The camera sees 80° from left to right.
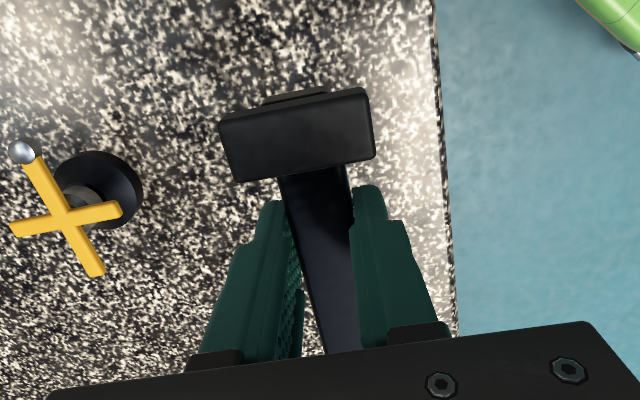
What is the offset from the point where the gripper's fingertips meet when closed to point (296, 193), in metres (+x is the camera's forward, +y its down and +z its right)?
(-0.022, -0.012, -0.010)

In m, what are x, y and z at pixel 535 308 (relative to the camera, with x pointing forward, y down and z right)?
(1.616, 0.457, 0.907)

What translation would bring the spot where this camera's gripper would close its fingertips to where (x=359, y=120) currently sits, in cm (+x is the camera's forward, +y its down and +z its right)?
(-4.6, -3.1, 0.9)

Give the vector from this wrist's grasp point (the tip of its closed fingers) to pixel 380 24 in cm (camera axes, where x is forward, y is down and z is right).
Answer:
(26.5, -20.0, 6.3)

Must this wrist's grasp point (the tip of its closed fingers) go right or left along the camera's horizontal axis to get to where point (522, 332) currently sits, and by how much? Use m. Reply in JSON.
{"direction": "right", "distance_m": 0.030}

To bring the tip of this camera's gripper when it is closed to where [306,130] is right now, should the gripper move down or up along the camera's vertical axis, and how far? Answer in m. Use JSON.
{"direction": "up", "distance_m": 0.029}

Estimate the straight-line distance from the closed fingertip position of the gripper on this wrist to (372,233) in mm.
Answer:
43

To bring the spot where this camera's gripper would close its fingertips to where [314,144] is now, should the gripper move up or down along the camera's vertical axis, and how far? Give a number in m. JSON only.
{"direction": "up", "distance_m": 0.025}

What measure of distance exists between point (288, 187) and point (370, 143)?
34 millimetres

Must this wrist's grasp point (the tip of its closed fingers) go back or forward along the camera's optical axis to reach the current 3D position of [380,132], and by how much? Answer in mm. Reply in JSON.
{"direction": "forward", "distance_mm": 320}

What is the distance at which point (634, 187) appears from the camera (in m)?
1.36

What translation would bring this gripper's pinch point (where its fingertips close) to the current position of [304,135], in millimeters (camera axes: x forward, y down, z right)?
(-44, -28, -7)

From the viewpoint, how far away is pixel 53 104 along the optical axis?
0.46m

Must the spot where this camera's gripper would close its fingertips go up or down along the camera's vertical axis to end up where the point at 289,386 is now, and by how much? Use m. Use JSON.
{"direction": "down", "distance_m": 0.020}

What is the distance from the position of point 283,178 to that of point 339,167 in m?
0.02

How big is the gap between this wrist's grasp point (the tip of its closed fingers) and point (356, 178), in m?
0.35

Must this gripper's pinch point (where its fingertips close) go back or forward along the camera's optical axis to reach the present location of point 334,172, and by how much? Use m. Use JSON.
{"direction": "back", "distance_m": 0.026}

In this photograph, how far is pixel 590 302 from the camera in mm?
1600

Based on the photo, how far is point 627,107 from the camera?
1.23 metres

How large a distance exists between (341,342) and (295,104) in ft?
0.34
